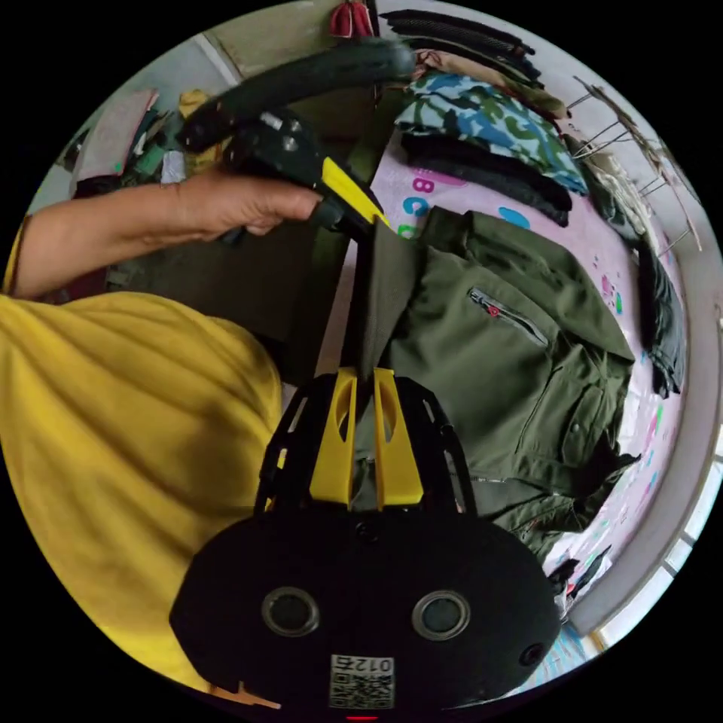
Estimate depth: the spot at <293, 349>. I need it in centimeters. It's 30 cm away.
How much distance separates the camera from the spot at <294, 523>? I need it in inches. Looks like 2 in.
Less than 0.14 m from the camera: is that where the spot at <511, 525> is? no
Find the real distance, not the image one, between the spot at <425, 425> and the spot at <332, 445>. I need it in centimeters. I'd say 4 cm.
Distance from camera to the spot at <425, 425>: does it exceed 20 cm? no
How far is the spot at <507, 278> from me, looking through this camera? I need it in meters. I'd estimate 0.22 m.
